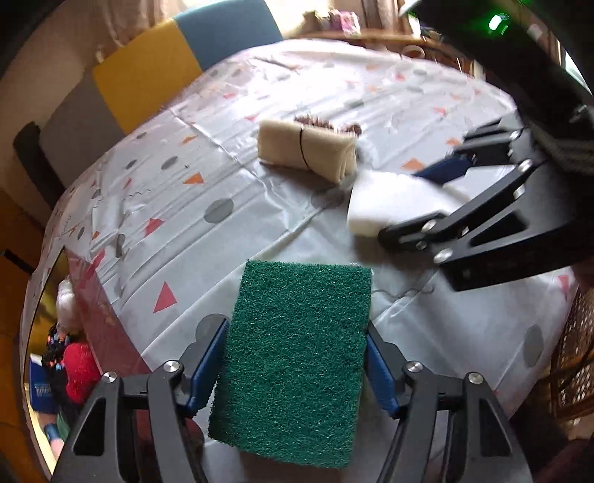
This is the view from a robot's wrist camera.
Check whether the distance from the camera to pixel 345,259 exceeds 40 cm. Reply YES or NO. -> NO.
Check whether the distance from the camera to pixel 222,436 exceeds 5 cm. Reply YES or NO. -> YES.
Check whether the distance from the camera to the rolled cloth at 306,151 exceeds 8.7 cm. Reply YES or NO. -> YES.
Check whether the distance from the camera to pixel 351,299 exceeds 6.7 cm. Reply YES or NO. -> YES.
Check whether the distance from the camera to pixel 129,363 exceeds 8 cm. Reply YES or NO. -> YES.
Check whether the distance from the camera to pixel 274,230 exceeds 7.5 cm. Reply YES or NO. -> YES.
